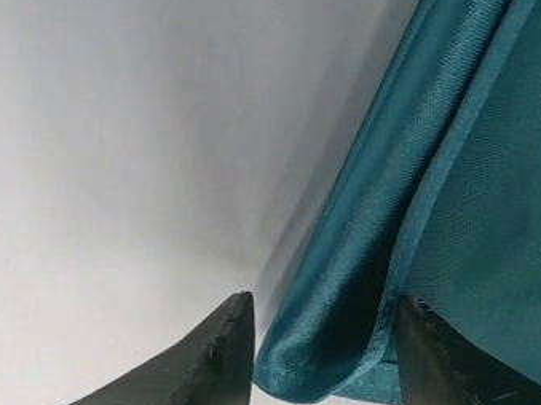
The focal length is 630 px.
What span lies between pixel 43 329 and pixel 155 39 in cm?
9.0

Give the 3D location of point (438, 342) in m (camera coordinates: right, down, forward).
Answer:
(0.029, 0.025, 0.106)

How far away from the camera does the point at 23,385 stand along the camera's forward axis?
18.9 centimetres

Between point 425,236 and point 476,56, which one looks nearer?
point 476,56

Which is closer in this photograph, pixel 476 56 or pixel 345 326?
pixel 476 56

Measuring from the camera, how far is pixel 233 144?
149 mm

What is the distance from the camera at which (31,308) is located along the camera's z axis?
0.17 metres

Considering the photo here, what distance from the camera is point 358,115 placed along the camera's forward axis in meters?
0.14

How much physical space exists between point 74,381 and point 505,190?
134 mm

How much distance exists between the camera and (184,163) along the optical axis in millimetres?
152

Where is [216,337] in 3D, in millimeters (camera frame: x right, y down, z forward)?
(-10, 24, 113)

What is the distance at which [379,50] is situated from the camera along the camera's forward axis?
0.447 ft

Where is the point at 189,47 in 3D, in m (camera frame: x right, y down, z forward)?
(-0.017, -0.033, 0.138)

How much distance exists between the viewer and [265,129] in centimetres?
14.7

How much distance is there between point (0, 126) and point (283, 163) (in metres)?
0.07

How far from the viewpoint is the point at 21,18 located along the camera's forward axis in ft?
0.45

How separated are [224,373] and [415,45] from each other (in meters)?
0.08

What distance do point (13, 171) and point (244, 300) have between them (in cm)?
6.3

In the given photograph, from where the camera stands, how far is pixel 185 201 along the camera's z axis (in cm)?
15.7

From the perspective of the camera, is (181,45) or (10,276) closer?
(181,45)

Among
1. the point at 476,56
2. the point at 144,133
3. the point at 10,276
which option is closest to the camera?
the point at 476,56

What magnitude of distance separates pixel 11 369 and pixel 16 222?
0.168 feet

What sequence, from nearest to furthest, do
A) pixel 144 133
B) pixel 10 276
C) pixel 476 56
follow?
pixel 476 56 < pixel 144 133 < pixel 10 276
